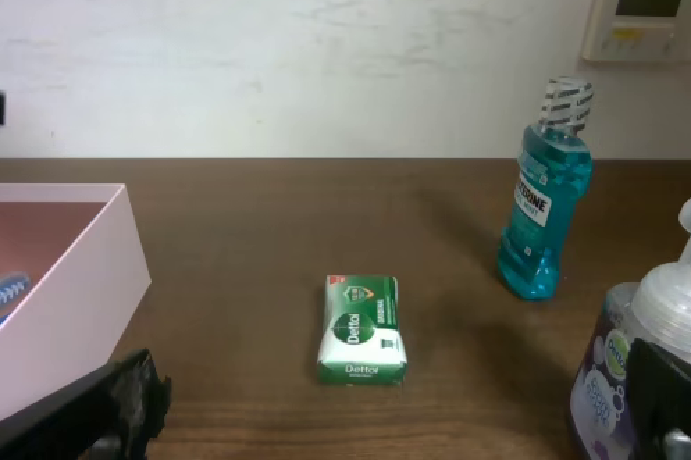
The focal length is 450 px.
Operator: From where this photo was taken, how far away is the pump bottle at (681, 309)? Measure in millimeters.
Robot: 193
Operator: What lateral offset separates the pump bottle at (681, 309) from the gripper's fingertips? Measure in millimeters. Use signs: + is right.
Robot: +132
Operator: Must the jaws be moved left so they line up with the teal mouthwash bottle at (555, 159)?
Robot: No
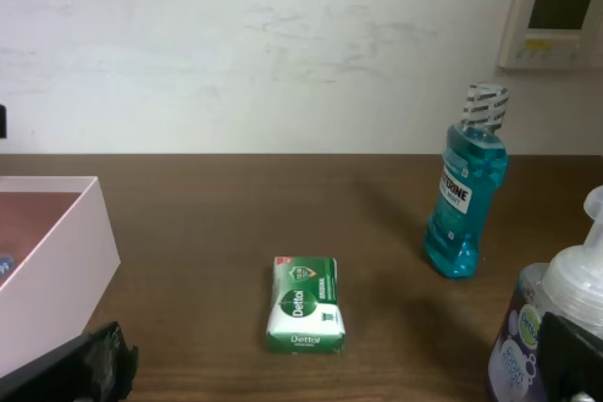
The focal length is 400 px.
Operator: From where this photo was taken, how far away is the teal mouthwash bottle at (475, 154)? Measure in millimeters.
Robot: 328
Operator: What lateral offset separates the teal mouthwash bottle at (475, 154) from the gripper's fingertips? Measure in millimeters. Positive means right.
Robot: +130
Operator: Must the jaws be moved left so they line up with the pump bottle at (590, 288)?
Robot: No
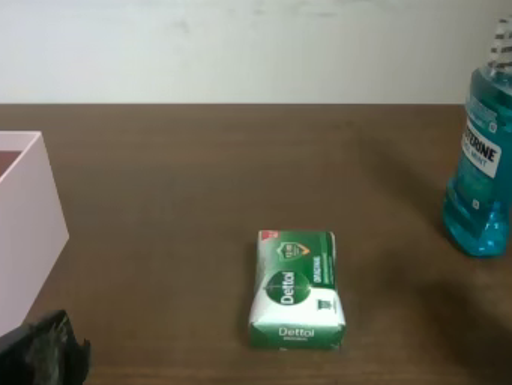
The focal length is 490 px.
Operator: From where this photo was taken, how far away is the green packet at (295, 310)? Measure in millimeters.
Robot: 287
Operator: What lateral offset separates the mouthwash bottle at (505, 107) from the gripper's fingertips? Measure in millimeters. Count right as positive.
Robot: +130
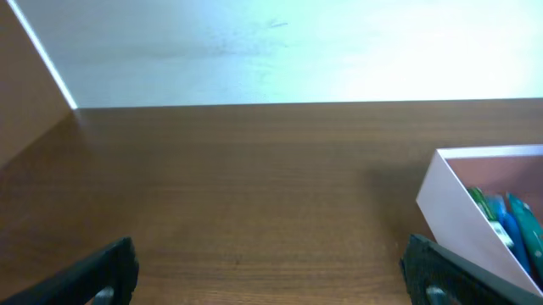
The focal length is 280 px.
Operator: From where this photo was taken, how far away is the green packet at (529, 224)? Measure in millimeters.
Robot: 329
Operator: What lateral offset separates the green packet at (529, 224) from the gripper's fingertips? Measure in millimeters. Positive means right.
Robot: +310
